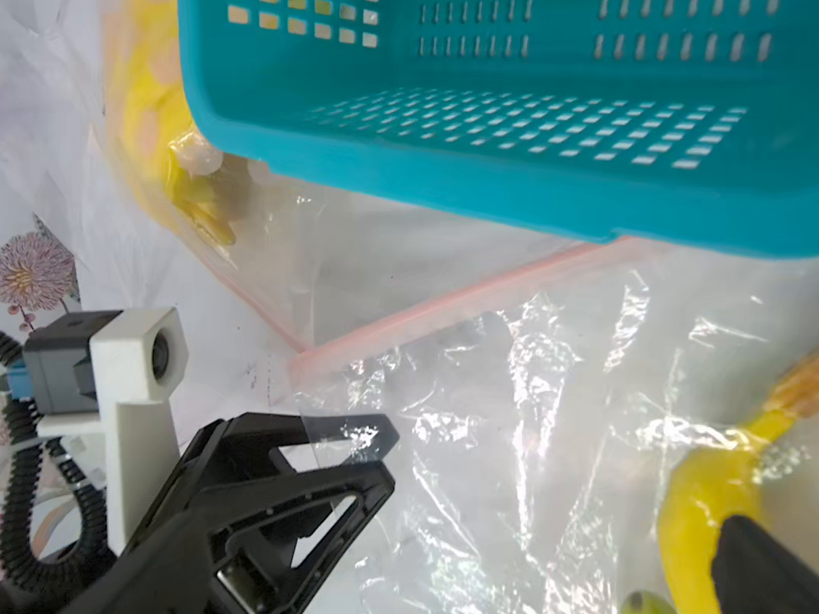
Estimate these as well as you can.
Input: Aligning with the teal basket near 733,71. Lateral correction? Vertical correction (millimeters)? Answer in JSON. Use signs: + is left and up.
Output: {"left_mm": -100, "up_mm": 60}
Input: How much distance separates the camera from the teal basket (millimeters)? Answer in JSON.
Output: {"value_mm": 194}
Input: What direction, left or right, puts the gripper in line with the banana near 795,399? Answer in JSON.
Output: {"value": "right"}
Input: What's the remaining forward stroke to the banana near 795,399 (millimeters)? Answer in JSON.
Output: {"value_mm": 80}
